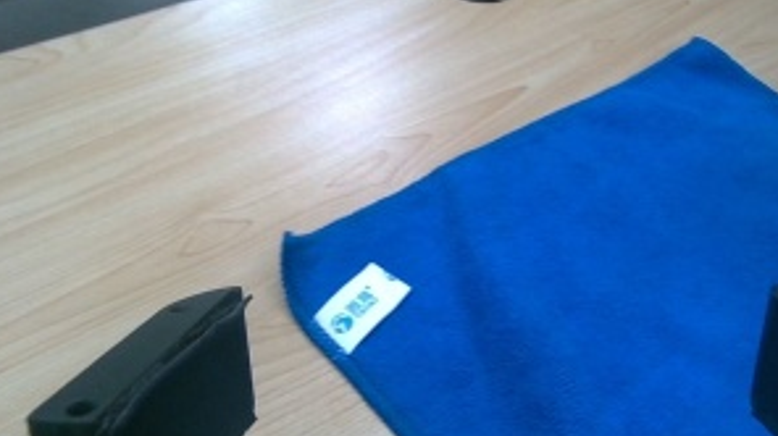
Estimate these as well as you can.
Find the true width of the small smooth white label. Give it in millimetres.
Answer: 20
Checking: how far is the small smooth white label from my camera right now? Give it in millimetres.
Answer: 217
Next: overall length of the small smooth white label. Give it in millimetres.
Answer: 36
